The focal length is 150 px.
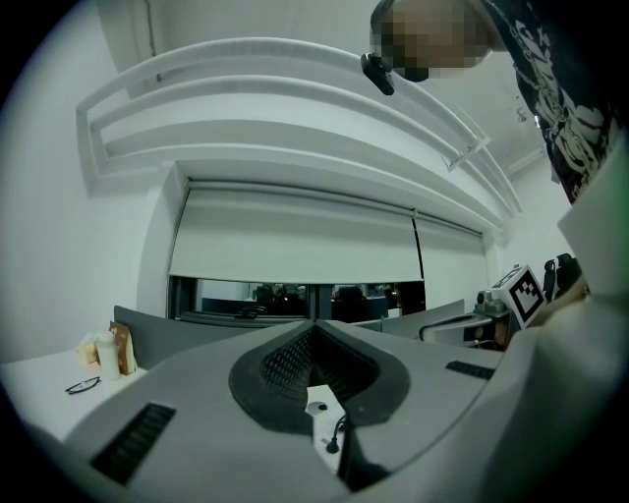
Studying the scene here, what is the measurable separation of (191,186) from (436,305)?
2048mm

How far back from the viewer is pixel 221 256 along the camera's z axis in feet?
2.415

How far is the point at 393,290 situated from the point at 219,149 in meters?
1.476

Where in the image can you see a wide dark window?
[294, 292]

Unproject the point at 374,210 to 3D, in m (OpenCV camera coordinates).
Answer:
(0.470, -0.301, 1.061)

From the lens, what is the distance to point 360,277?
895 mm

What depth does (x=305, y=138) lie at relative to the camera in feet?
2.475

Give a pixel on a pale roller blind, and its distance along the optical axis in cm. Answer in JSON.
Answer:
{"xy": [294, 236], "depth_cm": 86.2}

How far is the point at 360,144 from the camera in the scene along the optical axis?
0.793 m

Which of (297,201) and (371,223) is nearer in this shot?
(297,201)

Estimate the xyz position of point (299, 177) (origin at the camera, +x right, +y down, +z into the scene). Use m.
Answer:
(-0.084, -0.441, 0.840)

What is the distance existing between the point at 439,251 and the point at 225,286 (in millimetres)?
1794

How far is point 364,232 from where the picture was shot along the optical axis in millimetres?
986

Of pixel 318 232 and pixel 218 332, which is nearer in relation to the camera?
pixel 218 332

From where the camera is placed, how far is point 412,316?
0.596 m

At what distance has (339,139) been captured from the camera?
768 millimetres

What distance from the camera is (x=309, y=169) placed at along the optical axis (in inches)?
30.64

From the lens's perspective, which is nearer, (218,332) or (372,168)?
(218,332)

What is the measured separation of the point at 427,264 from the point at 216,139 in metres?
1.779
